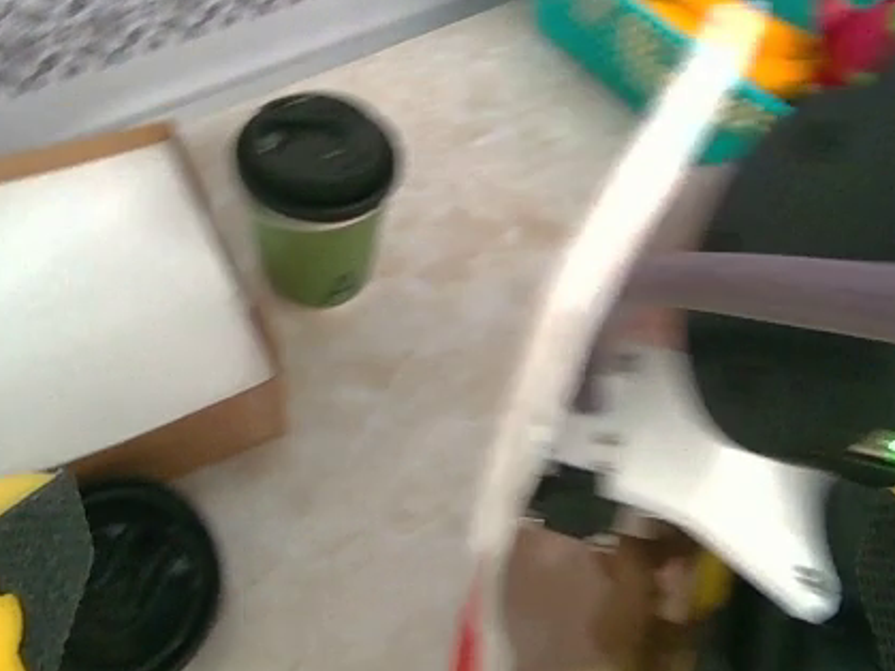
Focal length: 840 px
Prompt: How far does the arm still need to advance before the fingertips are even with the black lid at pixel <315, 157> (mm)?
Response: 330 mm.

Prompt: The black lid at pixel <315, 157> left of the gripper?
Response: Yep.

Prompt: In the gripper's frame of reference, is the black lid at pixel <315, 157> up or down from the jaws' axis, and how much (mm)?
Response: Down by 89 mm.

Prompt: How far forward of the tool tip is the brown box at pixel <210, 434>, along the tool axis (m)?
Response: 0.254 m.

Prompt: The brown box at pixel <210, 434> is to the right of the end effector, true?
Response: Nope.

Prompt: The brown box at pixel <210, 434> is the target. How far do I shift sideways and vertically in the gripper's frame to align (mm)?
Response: Left by 130 mm; down by 206 mm.

